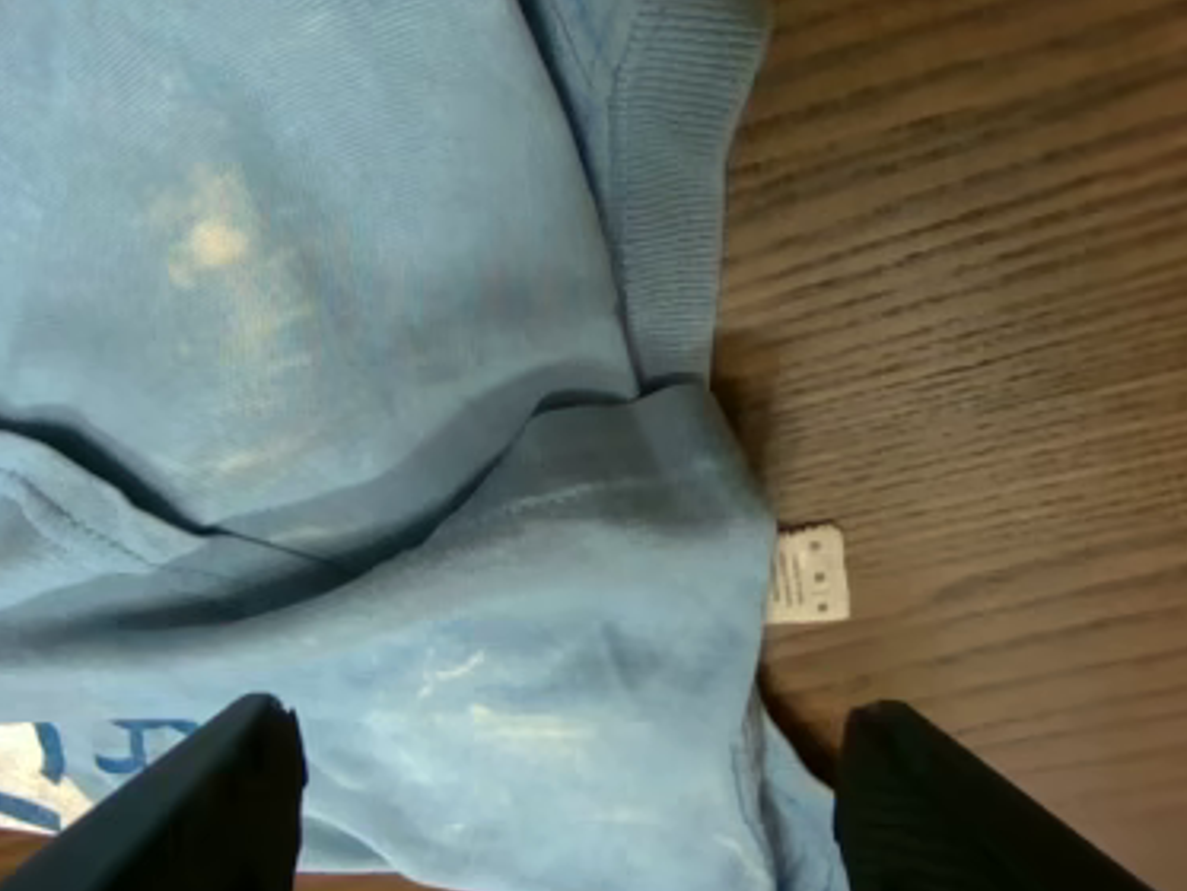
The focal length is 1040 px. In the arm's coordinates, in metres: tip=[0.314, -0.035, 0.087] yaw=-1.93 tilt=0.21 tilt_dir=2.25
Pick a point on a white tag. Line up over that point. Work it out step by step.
White tag: at (806, 590)
Where the gripper would land: (631, 260)
Error right in the picture ≈ 0.038 m
Error up in the picture ≈ -0.072 m
Picture right, in the arm's axes = (cos(yaw), sin(yaw)) = (cos(-1.93), sin(-1.93)) = (-0.352, -0.936)
Picture up, in the arm's axes = (-sin(yaw), cos(yaw)) = (0.936, -0.352)
Move = error right × picture right + error up × picture up = 0.038 × (-0.352, -0.936) + (-0.072) × (0.936, -0.352) = (-0.081, -0.010) m
Target = tip + move = (0.314, -0.035) + (-0.081, -0.010) = (0.233, -0.045) m
Length of the move = √((-0.081)² + (-0.010)²) = 0.082 m
Lined up already (within 0.02 m)? 0.082 ≥ 0.02, so no
